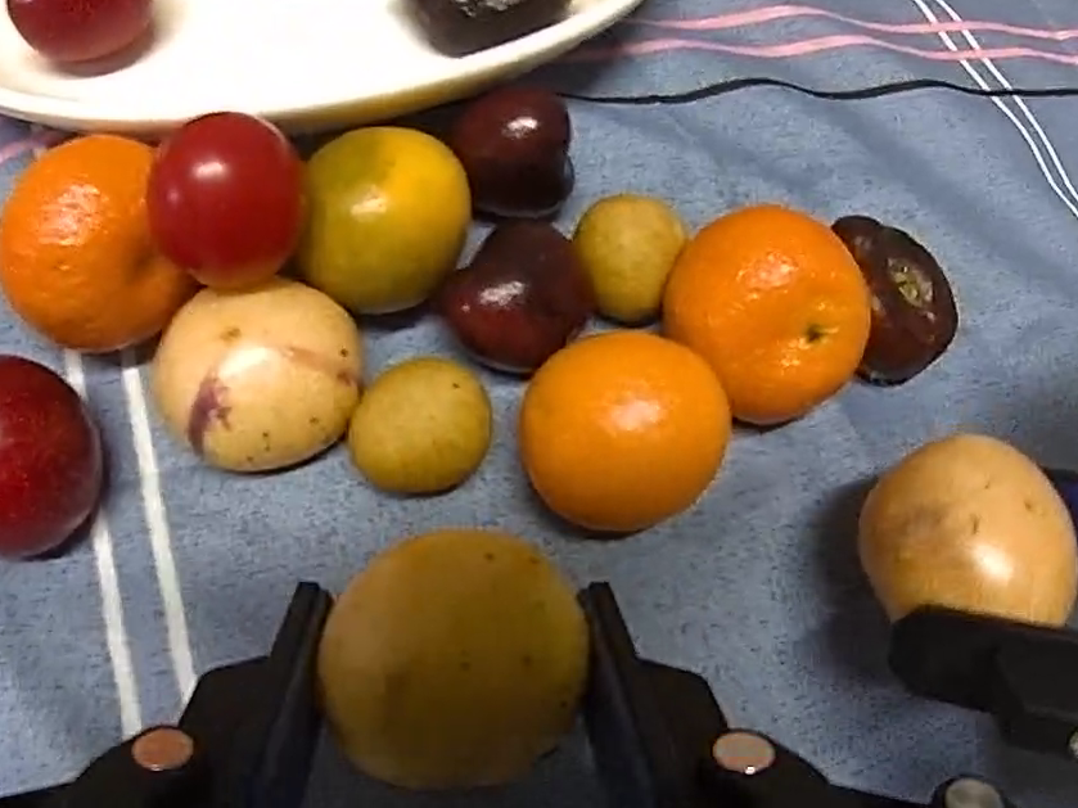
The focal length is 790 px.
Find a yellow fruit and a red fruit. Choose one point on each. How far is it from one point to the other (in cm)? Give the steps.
Yellow fruit: at (452, 660), depth: about 9.3 cm
Red fruit: at (3, 446), depth: about 12.4 cm
Difference across the image: about 8.3 cm
Depth difference = 12.4 - 9.3 = 3.1 cm
Distance = sqrt(difference across the image^2 + depth difference^2) = sqrt(8.3^2 + 3.1^2) = 8.9 cm
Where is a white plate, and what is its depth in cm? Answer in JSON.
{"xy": [296, 28], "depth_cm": 20.2}
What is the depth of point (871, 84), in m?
0.213
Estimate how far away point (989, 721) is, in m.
0.133
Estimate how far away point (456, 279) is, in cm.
15.9
